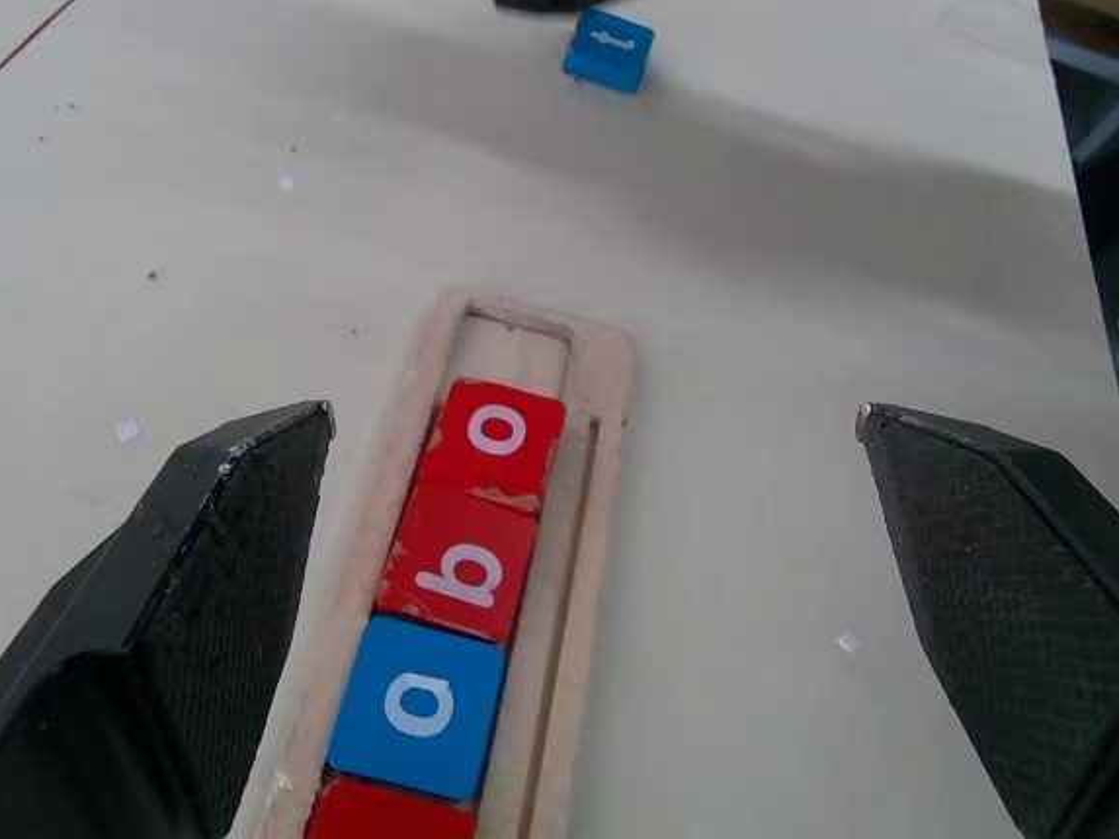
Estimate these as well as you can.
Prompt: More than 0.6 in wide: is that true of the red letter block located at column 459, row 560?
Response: yep

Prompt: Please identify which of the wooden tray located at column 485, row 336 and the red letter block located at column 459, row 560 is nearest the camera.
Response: the red letter block

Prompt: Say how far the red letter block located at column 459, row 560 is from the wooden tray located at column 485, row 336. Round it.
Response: ~7 cm

